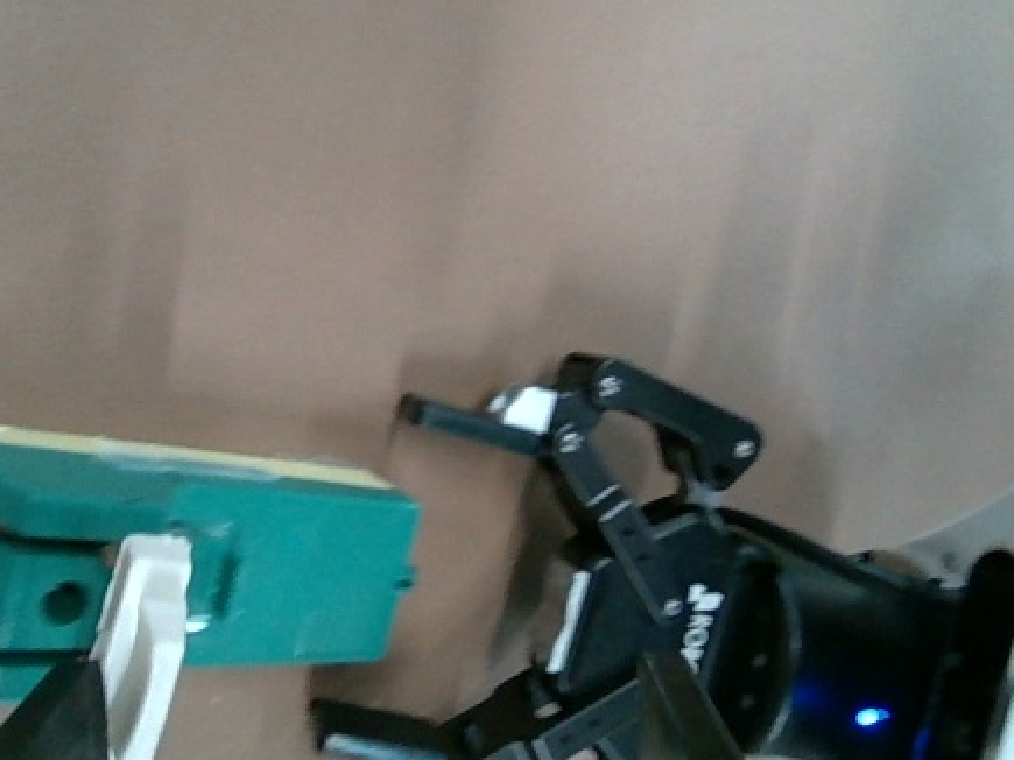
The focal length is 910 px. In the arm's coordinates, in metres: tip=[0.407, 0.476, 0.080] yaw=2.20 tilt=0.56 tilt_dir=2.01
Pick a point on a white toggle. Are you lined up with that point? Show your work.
White toggle: at (141, 630)
Spot straight below the gripper: (262, 560)
Error right in the image ≈ -0.038 m
Error up in the image ≈ 0.014 m (measured in the arm's xy plane; from this camera angle, the point appears below the landing spot)
Image right, in the arm's axes = (cos(yaw), sin(yaw)) = (cos(2.20), sin(2.20)) = (-0.589, 0.808)
Image up, in the arm's axes = (-sin(yaw), cos(yaw)) = (-0.808, -0.589)
Move = error right × image right + error up × image up = -0.038 × (-0.589, 0.808) + 0.014 × (-0.808, -0.589) = (0.011, -0.039) m
New position = tip + move = (0.407, 0.476) + (0.011, -0.039) = (0.418, 0.437) m
Length of the move = √(0.011² + (-0.039)²) = 0.041 m
Lined up (within 0.02 m)? 0.041 ≥ 0.02, so no
